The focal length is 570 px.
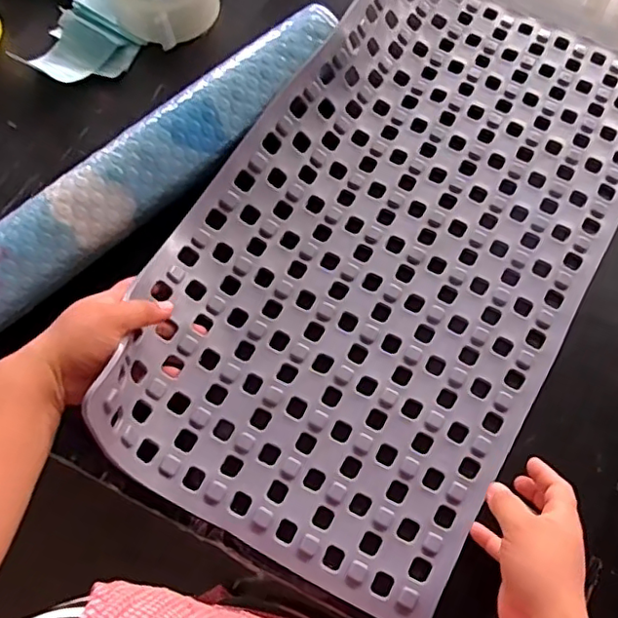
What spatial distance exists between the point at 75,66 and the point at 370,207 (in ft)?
1.29

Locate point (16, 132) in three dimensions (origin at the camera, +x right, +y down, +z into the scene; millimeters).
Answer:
(-327, -197, 688)

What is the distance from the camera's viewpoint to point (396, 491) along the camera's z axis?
0.28m

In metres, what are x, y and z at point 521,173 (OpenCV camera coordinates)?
(0.235, -0.148, 0.620)

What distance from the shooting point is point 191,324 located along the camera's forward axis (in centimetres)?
56.0

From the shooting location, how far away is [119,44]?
71.6cm

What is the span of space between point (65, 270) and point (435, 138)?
41.1cm

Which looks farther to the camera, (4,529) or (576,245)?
(576,245)

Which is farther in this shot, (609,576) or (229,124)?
(229,124)

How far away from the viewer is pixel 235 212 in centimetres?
60.1

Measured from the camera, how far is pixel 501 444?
51.1 centimetres

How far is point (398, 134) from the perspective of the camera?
0.65 m

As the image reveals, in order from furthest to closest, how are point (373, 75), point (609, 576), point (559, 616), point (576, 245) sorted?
point (373, 75) → point (576, 245) → point (609, 576) → point (559, 616)

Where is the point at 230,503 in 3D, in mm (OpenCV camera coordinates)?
(-69, 173, 506)

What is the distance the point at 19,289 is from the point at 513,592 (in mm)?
489

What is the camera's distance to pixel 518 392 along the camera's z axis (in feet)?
1.73

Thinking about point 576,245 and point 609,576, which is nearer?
point 609,576

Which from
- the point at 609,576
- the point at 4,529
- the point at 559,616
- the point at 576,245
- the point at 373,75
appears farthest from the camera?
the point at 373,75

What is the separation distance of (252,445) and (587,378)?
0.32 metres

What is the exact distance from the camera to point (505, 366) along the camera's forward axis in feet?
1.76

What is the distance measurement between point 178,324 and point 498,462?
12.81 inches

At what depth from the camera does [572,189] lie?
1.996 feet

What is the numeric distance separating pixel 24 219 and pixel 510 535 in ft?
1.62
